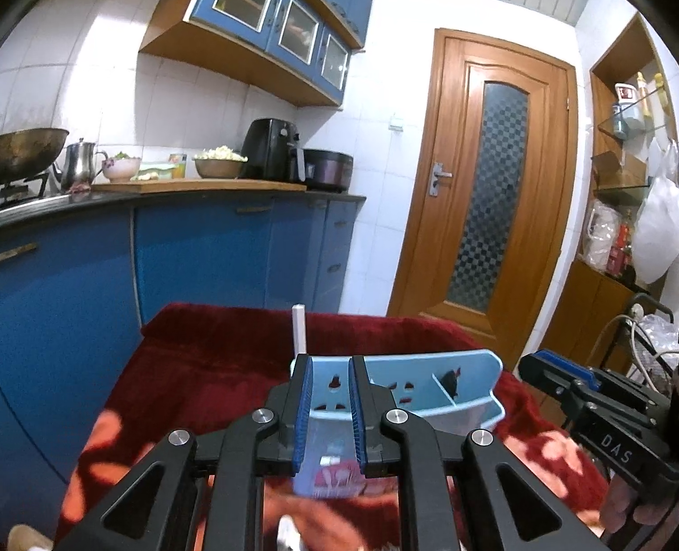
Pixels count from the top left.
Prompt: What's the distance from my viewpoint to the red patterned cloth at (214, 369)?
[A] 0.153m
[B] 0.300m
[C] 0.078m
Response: [B]

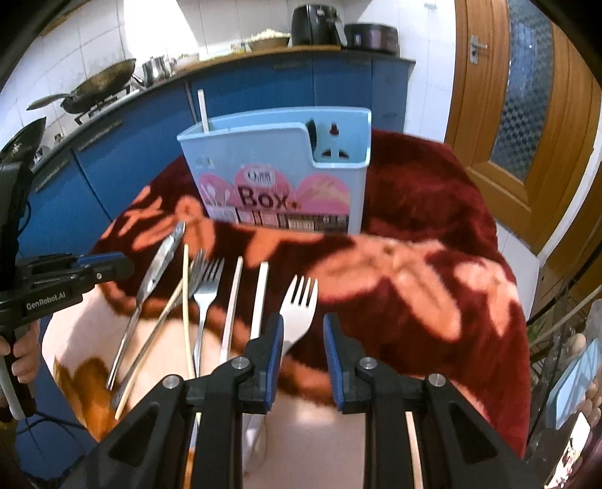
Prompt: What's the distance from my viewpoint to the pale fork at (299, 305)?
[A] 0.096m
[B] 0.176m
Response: [B]

